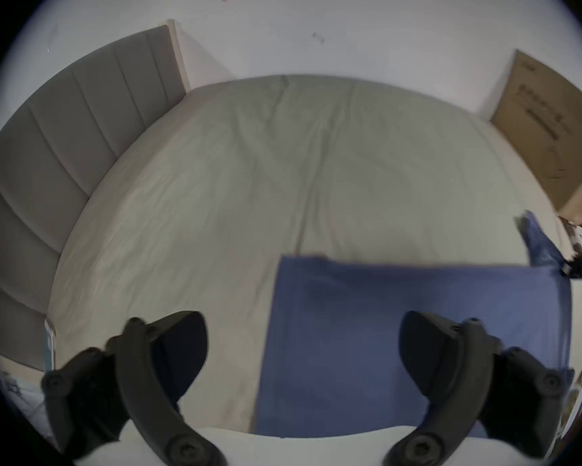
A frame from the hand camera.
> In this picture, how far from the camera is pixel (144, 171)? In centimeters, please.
32.1 centimeters
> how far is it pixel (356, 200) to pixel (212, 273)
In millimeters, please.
201 millimeters
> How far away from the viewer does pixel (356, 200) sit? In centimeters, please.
24.2 centimeters
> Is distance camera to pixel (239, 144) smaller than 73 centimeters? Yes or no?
yes
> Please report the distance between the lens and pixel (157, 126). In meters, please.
0.452 meters
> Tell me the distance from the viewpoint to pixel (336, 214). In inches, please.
9.1 inches
